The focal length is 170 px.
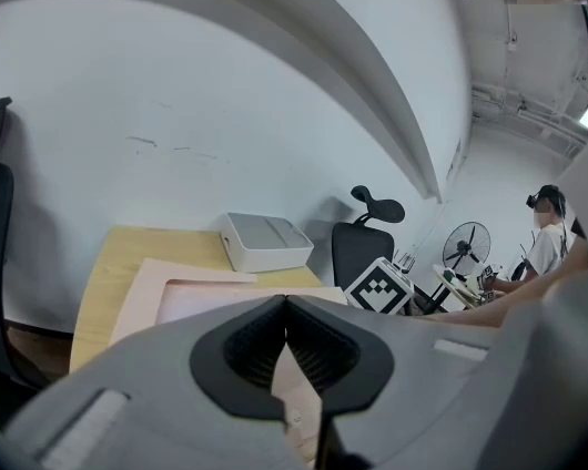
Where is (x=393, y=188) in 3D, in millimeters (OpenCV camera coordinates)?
(806, -356, 1215)

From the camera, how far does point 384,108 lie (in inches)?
26.97

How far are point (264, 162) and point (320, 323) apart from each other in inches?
21.44

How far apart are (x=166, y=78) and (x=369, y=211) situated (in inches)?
33.11

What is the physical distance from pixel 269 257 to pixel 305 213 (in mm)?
366

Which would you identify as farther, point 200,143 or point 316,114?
point 316,114

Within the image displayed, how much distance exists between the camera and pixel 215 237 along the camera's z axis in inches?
21.35

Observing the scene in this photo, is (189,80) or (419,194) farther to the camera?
(419,194)

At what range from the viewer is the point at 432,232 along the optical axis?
2688 millimetres

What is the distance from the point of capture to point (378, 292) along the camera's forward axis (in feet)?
0.667

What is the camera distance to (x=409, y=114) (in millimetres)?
626

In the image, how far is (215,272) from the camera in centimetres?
34.1

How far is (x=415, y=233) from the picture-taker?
2.593 m

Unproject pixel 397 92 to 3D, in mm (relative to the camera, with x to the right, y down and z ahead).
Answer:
(457, -594, 504)

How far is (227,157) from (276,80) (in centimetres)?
28.9

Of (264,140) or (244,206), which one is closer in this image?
(264,140)

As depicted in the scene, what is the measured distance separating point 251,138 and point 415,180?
68.52 inches

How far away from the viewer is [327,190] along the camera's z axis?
2.536ft

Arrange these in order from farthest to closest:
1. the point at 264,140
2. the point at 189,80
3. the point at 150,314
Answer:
the point at 264,140, the point at 189,80, the point at 150,314

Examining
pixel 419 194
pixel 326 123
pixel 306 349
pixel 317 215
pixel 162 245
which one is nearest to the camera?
pixel 306 349

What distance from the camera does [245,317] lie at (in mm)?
75

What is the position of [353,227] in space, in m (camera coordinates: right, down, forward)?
(0.285, -0.032, 0.784)

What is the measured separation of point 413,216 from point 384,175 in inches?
55.13
